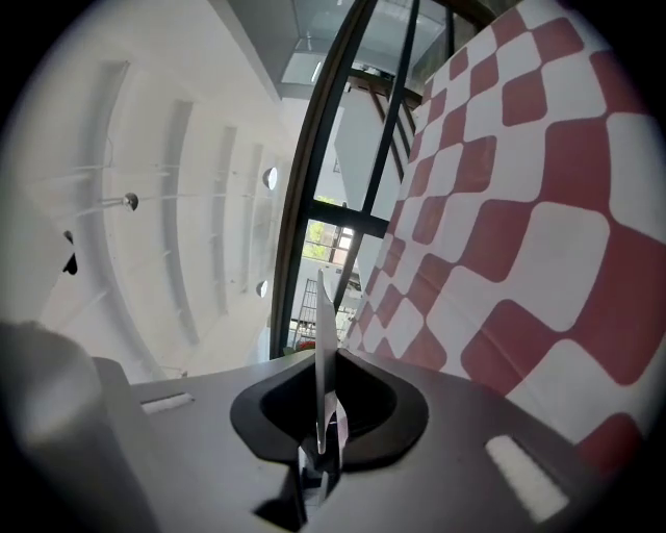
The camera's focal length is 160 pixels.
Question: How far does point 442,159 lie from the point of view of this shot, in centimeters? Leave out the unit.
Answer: 20

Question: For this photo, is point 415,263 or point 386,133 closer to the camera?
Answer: point 415,263

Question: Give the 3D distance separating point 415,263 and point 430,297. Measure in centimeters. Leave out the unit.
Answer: 7

